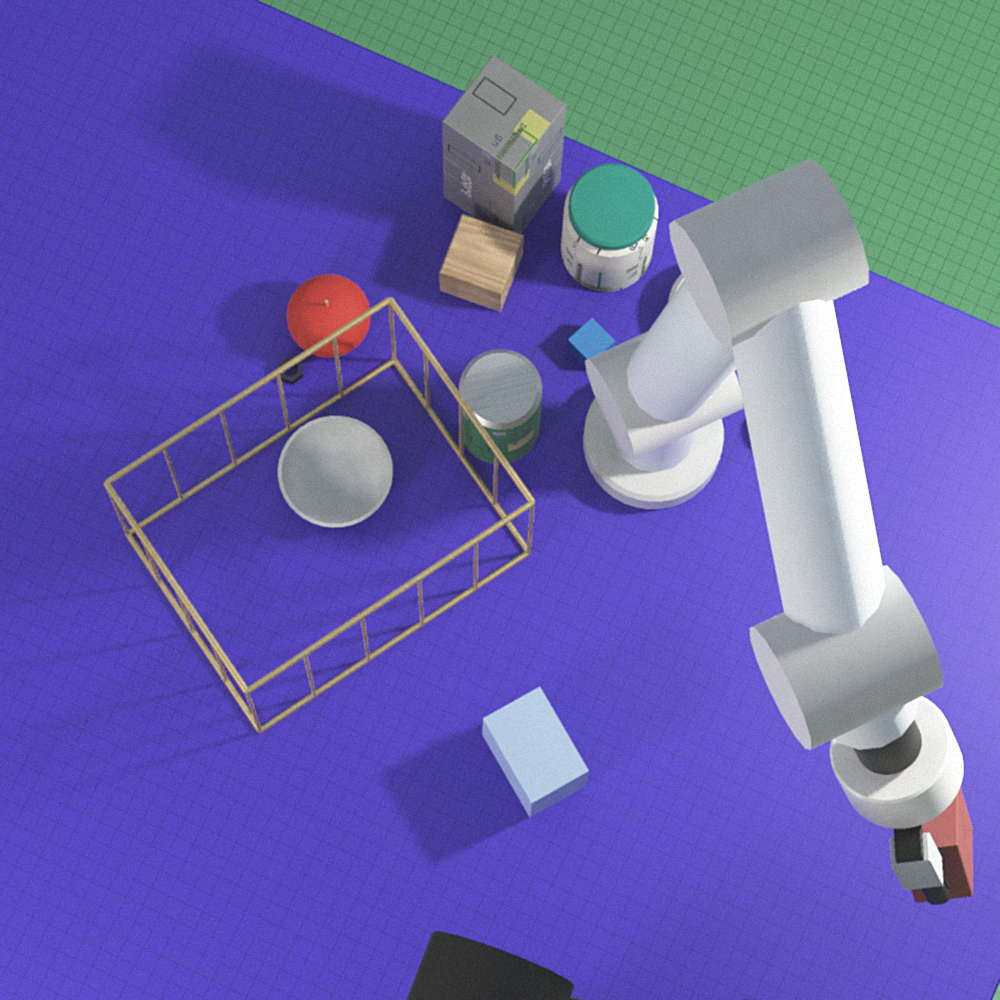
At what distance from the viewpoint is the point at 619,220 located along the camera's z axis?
9.303 ft

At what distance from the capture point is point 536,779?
9.107ft

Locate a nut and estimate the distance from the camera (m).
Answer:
(291, 378), 2.919 m

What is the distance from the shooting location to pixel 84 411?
292.2 centimetres

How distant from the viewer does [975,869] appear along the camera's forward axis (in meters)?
2.841

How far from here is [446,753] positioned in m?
2.859

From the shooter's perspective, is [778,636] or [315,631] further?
[315,631]

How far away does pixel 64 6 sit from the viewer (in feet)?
9.856

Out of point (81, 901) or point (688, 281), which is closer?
point (688, 281)

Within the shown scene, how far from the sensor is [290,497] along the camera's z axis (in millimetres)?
2882

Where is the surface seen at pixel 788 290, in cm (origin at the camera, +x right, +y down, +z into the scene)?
(17.5, -12.7, 214.5)

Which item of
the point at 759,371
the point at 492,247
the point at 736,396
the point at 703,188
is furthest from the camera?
the point at 703,188

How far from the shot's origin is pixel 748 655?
2879 mm

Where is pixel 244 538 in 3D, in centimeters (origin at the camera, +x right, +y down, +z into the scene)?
(-20.9, 3.2, 289.8)

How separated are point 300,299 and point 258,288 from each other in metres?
0.073

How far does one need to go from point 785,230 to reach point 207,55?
978 millimetres

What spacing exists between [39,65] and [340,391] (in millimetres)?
389

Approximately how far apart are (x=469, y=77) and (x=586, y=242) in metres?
0.946

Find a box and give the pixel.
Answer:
(503, 147)
